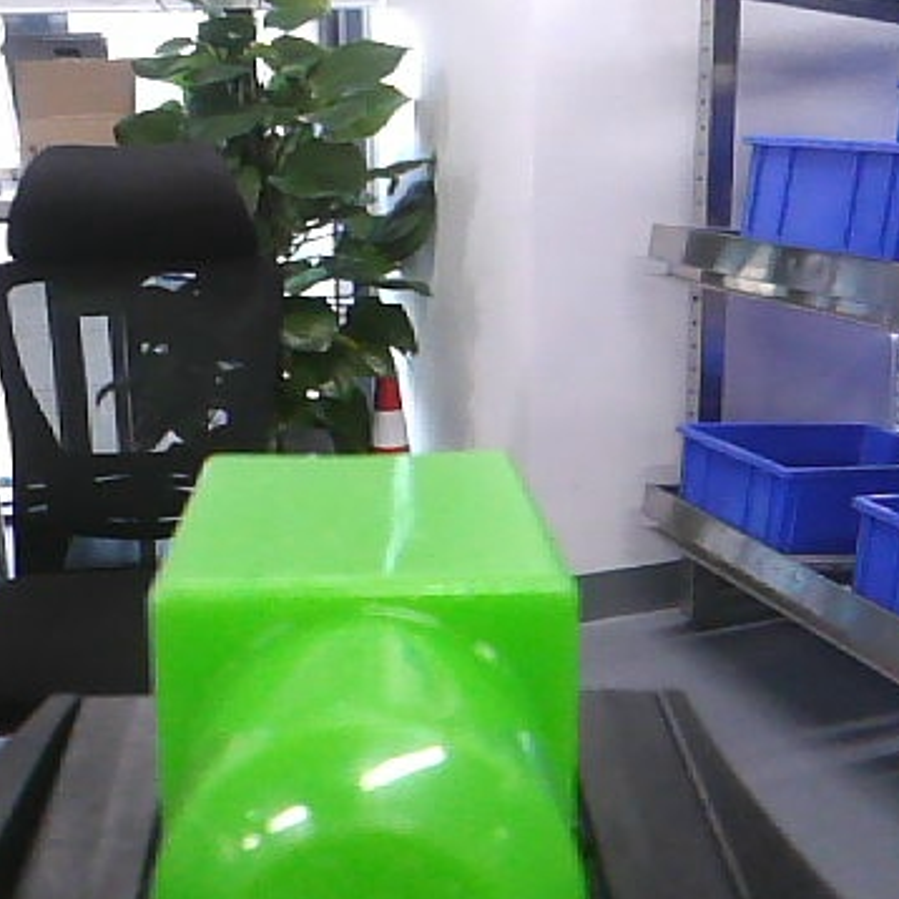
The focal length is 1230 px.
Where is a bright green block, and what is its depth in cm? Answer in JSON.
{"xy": [367, 757], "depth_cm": 7.6}
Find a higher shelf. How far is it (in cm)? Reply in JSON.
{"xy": [850, 274], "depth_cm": 182.8}
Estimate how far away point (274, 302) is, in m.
1.958
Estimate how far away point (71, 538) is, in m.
2.002
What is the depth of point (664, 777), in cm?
9.3
